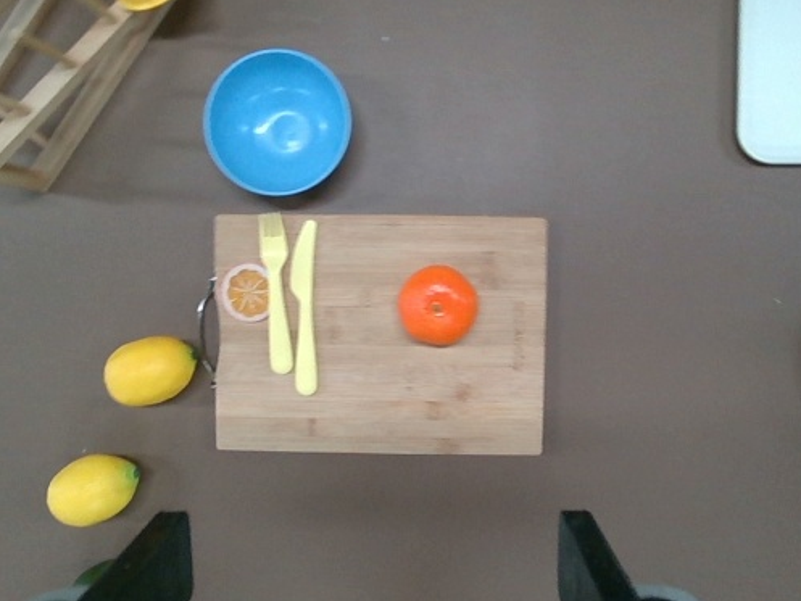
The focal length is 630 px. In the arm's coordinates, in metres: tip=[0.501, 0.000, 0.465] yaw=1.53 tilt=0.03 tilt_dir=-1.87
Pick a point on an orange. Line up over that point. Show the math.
Orange: at (439, 305)
Where the gripper would land: (420, 322)
Offset right in the image: about 0.017 m
Offset up in the image: about 0.016 m
Image right, in the arm's axes = (cos(yaw), sin(yaw)) = (cos(1.53), sin(1.53)) = (0.041, 0.999)
Image up, in the arm's axes = (-sin(yaw), cos(yaw)) = (-0.999, 0.041)
Move = offset right * image right + offset up * image up = 0.017 * (0.041, 0.999) + 0.016 * (-0.999, 0.041) = (-0.015, 0.018) m
Goal = tip + move = (0.501, 0.000) + (-0.015, 0.018) = (0.486, 0.018) m
Distance to move = sqrt((-0.015)^2 + 0.018^2) = 0.023 m
Already lined up (within 0.02 m)? 0.023 >= 0.02, so no
